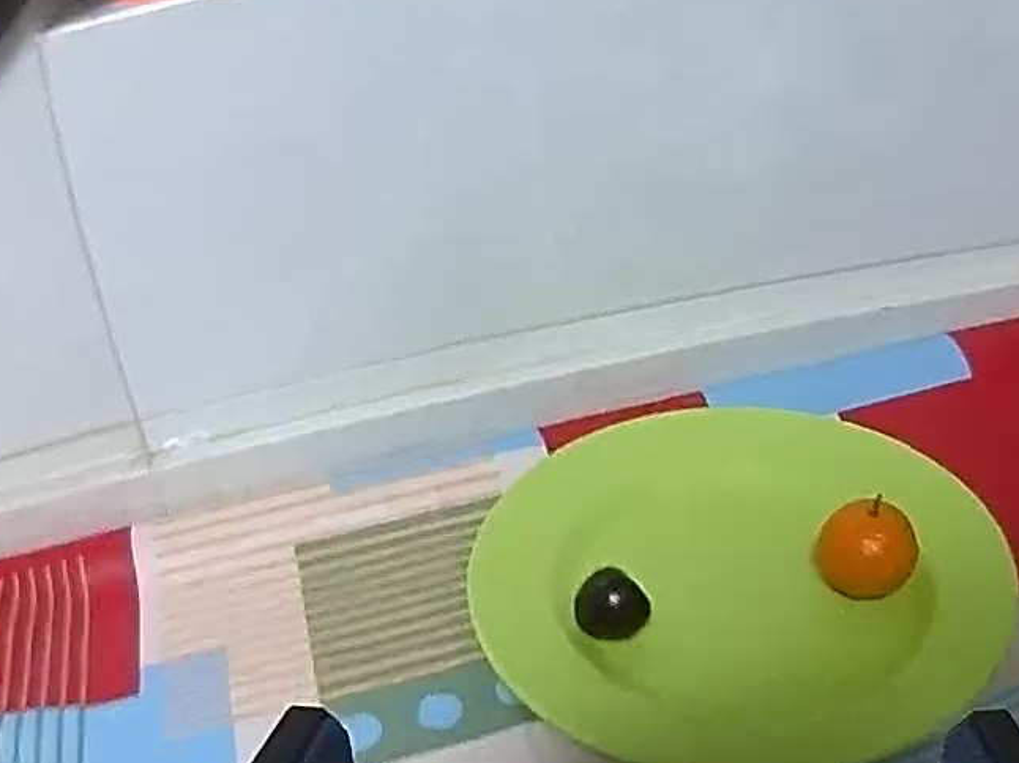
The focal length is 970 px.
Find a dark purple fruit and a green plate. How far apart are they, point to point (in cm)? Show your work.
Dark purple fruit: pixel (609, 606), depth: about 35.9 cm
Green plate: pixel (750, 669), depth: about 35.7 cm
Gap across the image: about 5.8 cm
Depth gap = 35.9 - 35.7 = 0.2 cm
Total distance = sqrt(gap across the image^2 + depth gap^2) = sqrt(5.8^2 + 0.2^2) = 5.8 cm
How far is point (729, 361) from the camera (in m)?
0.496
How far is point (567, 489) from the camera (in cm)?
43.1
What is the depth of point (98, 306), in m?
0.374
